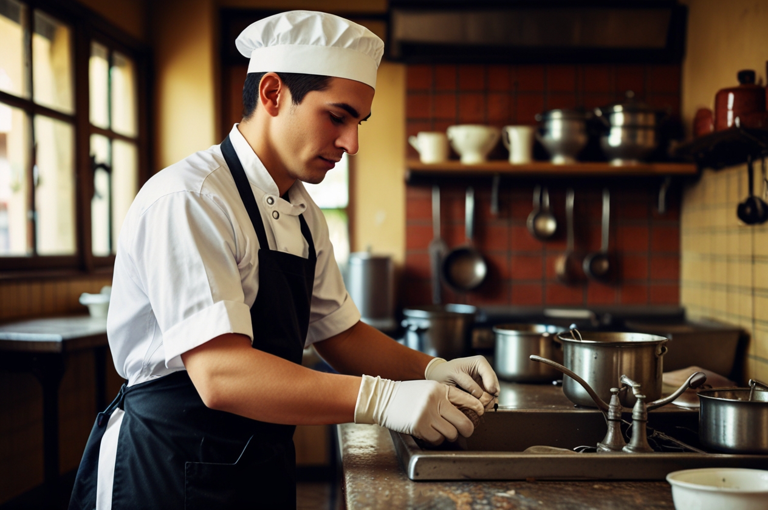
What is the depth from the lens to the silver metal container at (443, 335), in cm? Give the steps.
Edge pixels: (401, 323), (473, 323)
Actual size across the line of sight ≈ 24.4 cm
Size in pixels = 473 - 401 = 72 px
Focal length ≈ 640 px
Depth = focal length * actual size / size in pixels = 640 * 24.4 / 72 = 216.9 cm
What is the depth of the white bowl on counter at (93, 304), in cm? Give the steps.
Edge pixels: (78, 300), (109, 300)
Actual size across the line of sight ≈ 13.4 cm
Size in pixels = 109 - 78 = 31 px
Depth = focal length * actual size / size in pixels = 640 * 13.4 / 31 = 276.6 cm
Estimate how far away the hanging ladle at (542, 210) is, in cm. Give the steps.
Edge pixels: (535, 186), (549, 238)
Actual size across the line of sight ≈ 29.3 cm
Size in pixels = sqrt((549 - 535)^2 + (238 - 186)^2) = 54 px
Depth = focal length * actual size / size in pixels = 640 * 29.3 / 54 = 347.3 cm
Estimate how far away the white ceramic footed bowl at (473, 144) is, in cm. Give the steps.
Edge pixels: (447, 134), (500, 134)
Actual size across the line of sight ≈ 26.8 cm
Size in pixels = 500 - 447 = 53 px
Depth = focal length * actual size / size in pixels = 640 * 26.8 / 53 = 323.6 cm
